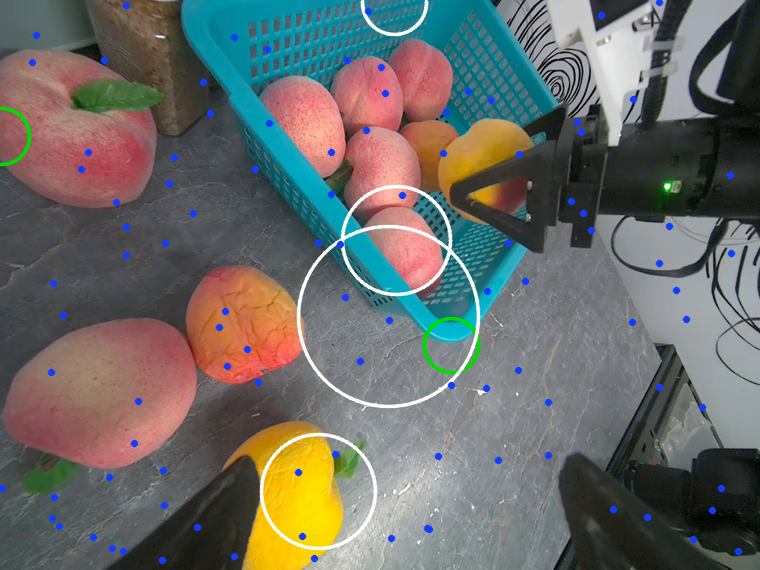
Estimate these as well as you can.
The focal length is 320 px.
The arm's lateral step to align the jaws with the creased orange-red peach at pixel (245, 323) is 10 centimeters left.
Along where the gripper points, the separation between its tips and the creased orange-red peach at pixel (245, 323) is 10 centimeters.
